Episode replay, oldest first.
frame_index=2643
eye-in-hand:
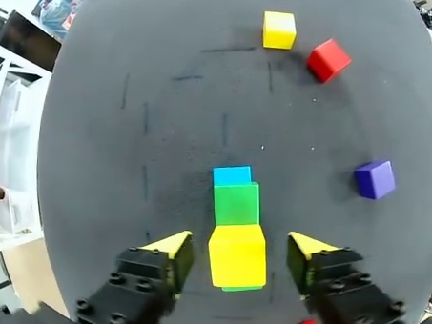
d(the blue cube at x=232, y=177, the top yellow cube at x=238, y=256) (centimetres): 7
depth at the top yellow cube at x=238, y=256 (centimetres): 10
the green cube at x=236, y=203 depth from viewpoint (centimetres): 13
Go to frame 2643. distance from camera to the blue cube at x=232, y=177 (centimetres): 16
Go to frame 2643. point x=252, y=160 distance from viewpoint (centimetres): 19
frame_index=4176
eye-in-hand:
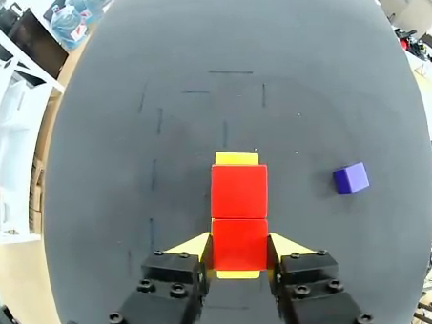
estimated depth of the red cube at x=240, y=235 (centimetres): 10
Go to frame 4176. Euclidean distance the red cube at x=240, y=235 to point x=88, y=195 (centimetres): 23
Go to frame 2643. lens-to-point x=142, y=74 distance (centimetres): 21
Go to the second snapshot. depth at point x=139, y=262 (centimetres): 22
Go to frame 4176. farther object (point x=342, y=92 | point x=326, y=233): point x=342, y=92
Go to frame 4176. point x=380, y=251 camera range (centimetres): 19
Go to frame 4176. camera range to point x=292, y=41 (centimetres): 26
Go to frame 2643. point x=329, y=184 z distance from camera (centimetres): 18
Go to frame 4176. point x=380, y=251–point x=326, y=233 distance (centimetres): 10
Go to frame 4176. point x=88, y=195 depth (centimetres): 24
